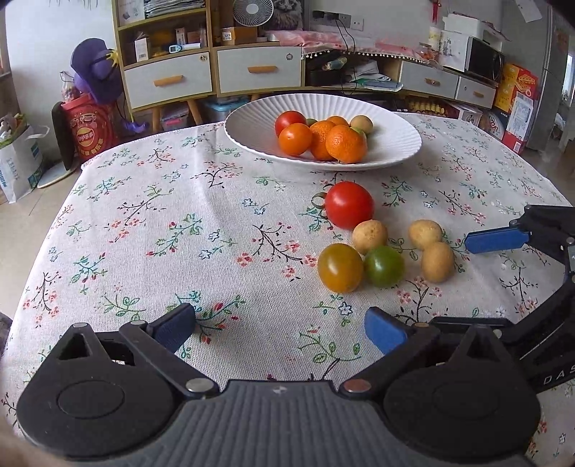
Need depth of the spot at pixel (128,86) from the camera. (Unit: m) 0.804
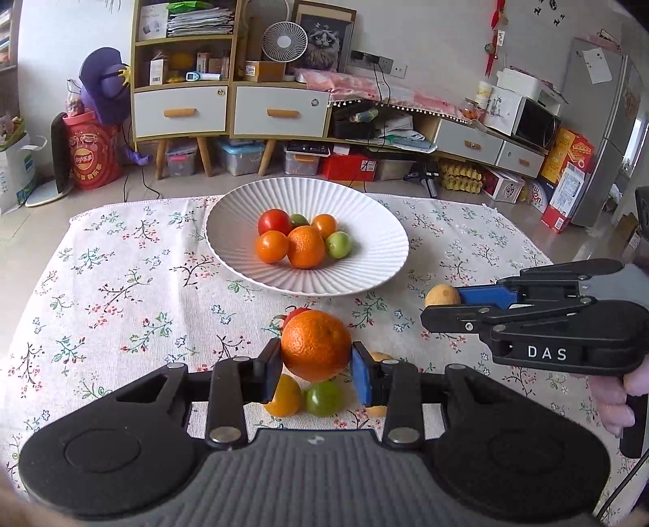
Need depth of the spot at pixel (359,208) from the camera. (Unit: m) 0.354
